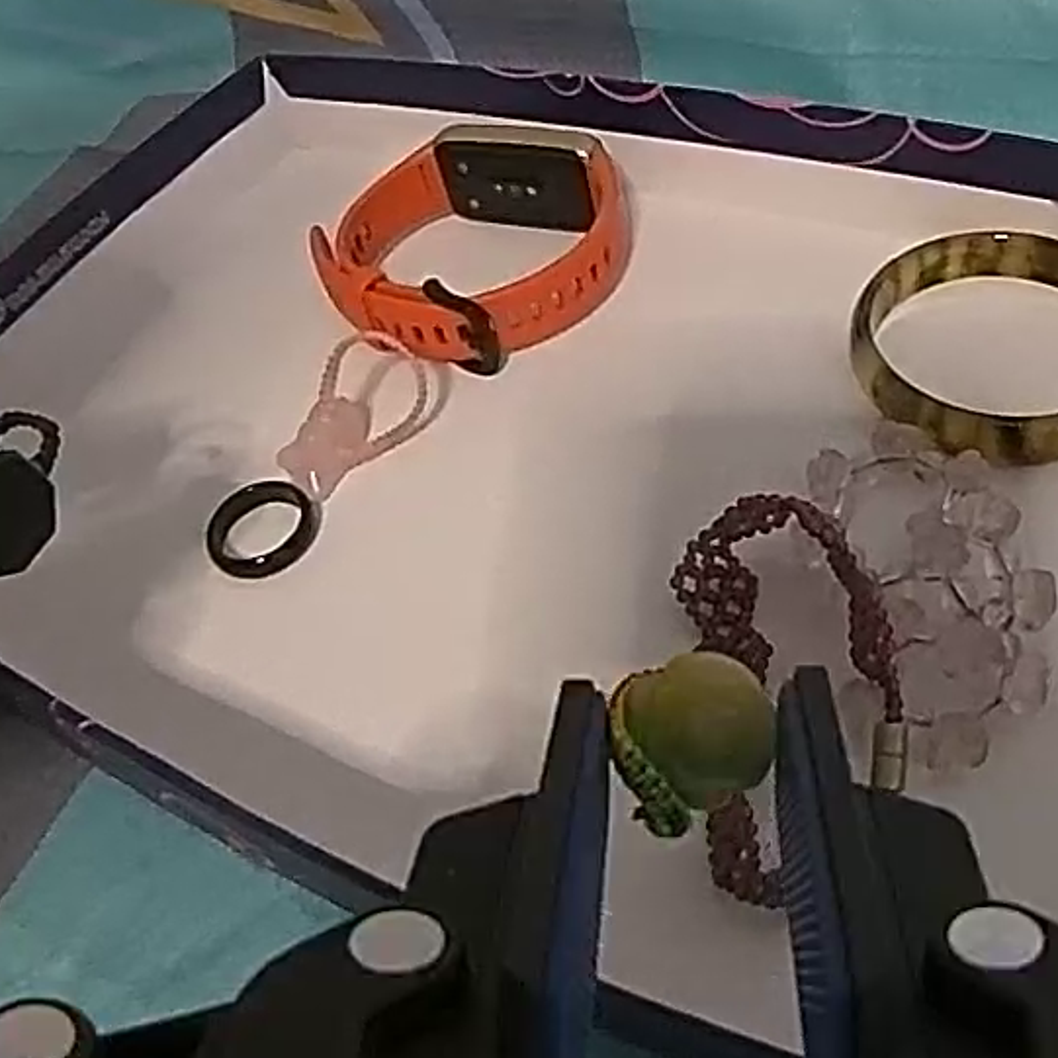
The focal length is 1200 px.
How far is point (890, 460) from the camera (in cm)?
21.3
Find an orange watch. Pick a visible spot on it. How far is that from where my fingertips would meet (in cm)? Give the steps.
Where the fingertips would meet: pixel (692, 751), depth ≈ 12.9 cm
Orange watch: pixel (484, 176), depth ≈ 27.8 cm
Ahead = object depth - fingertip depth = 27.8 - 12.9 = 14.9 cm
Right of the fingertips ≈ -4.8 cm
Down from the fingertips ≈ -9.5 cm
Distance = sqrt(ahead^2 + right^2 + down^2) = sqrt(14.9^2 + (-4.8)^2 + (-9.5)^2) = 18.3 cm
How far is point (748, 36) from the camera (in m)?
0.32
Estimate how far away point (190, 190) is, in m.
0.30
